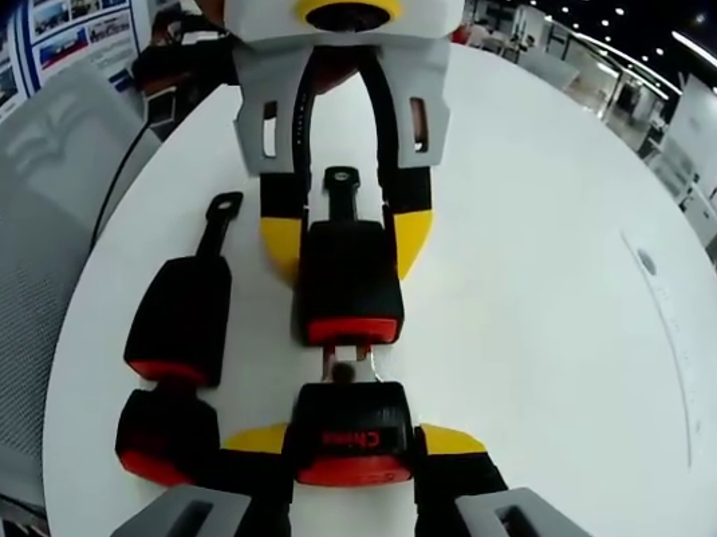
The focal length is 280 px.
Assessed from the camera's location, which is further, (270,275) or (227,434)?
(270,275)

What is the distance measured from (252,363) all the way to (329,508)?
0.286ft

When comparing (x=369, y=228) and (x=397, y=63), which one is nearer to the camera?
(x=397, y=63)

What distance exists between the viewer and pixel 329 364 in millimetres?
135

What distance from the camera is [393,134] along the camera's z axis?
0.13 m

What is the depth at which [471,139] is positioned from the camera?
0.31 metres

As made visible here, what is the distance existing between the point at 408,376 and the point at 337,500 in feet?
0.24

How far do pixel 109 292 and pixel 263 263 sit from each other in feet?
0.44

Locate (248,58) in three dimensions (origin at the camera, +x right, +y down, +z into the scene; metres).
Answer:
(-0.046, -0.094, 0.093)

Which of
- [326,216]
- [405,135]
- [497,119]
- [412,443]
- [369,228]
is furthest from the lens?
[497,119]

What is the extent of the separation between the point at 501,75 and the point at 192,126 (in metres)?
0.88

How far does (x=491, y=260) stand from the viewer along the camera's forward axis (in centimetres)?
19.4

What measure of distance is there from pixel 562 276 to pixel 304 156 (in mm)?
211

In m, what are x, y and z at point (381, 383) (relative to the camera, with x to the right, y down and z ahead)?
(0.010, 0.050, 0.116)

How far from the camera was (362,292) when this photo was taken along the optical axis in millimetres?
137

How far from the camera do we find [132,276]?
0.17 meters

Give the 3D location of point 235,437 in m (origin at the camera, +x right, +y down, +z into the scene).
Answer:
(-0.042, 0.058, 0.079)

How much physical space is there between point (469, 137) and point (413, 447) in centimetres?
34.5

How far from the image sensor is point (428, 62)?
0.341 feet

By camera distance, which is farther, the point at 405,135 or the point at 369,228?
the point at 369,228

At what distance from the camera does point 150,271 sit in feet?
0.57

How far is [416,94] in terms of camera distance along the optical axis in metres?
0.11

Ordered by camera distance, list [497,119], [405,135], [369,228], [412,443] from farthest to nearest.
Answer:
[497,119], [369,228], [405,135], [412,443]
